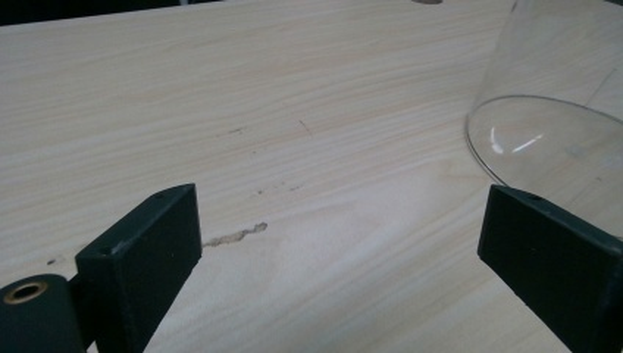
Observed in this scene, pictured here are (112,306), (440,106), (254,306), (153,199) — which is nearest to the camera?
(112,306)

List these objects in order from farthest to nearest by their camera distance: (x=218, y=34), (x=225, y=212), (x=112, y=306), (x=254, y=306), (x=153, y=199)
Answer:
1. (x=218, y=34)
2. (x=225, y=212)
3. (x=254, y=306)
4. (x=153, y=199)
5. (x=112, y=306)

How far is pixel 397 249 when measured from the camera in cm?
15.7

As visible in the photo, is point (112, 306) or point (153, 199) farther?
point (153, 199)

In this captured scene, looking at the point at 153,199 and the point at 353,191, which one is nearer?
the point at 153,199

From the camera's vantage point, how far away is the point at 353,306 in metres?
0.136

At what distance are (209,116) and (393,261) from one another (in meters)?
0.157

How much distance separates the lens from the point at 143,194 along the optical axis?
17.5 centimetres

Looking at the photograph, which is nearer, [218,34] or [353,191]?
[353,191]

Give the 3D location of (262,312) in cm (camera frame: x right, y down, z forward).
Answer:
(-2.0, 5.7, 13.3)

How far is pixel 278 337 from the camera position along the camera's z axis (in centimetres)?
12.6

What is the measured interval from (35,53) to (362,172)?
1.017 ft

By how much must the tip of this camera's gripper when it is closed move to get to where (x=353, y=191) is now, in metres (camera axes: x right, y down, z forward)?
(0.014, 0.003, 0.069)

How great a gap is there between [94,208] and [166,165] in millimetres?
43

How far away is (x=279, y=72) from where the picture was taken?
27.3 cm

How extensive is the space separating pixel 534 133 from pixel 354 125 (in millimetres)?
106

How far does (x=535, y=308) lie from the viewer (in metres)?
0.078

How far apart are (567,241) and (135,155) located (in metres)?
0.210

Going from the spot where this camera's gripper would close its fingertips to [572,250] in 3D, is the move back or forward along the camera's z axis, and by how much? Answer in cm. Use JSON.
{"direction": "back", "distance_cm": 4.4}

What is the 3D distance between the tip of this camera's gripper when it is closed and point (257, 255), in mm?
61

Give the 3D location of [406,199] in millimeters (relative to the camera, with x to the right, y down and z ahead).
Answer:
(54, 13, 180)

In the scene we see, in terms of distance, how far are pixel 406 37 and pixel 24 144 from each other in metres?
0.339

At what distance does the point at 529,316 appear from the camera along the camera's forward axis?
0.446 ft

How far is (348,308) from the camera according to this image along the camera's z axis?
0.136 meters

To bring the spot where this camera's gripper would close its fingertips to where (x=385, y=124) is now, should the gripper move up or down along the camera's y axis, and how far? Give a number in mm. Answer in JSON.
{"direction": "up", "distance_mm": 43}

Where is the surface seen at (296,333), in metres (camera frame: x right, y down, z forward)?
(-0.006, 0.063, 0.128)

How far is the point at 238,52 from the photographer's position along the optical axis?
0.298 meters
